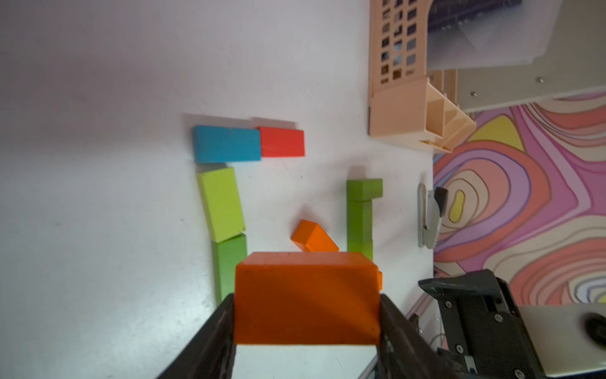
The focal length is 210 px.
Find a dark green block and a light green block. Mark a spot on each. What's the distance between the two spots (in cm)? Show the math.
Dark green block: pixel (365, 190), depth ≈ 32.0 cm
Light green block: pixel (217, 180), depth ≈ 18.9 cm
Gap in the image plane ≈ 16.9 cm
Depth gap = 32.0 - 18.9 = 13.1 cm
Total distance = sqrt(gap in the image plane^2 + depth gap^2) = sqrt(16.9^2 + 13.1^2) = 21.4 cm
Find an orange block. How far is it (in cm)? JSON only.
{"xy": [306, 296], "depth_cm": 9.3}
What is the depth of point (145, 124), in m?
0.164
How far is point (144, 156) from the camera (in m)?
0.165
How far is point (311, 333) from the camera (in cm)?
9.2
